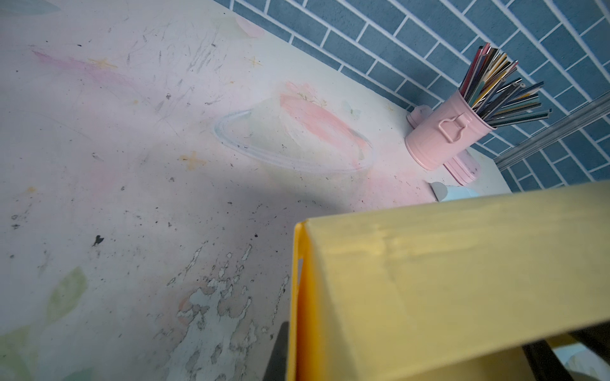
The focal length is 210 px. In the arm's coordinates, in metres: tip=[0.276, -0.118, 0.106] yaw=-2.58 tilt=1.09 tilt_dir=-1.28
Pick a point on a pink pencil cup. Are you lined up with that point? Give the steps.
Pink pencil cup: at (454, 127)
Where the gripper would land, going straight down: (237, 341)
Error right in the picture: about 0.318 m
Error up in the picture: about 0.305 m
Picture right, in the arm's axes = (cos(yaw), sin(yaw)) = (cos(-2.58), sin(-2.58)) = (-0.846, -0.533)
Picture up, in the arm's axes = (-sin(yaw), cos(yaw)) = (0.533, -0.846)
Move = error right * picture right + error up * picture up = 0.318 * (-0.846, -0.533) + 0.305 * (0.533, -0.846) = (-0.106, -0.428) m
New position = tip + move = (0.276, -0.118) + (-0.106, -0.428) = (0.170, -0.546) m
Distance to move = sqrt((-0.106)^2 + (-0.428)^2) = 0.441 m
Lined up (within 0.02 m)? 0.441 >= 0.02, so no
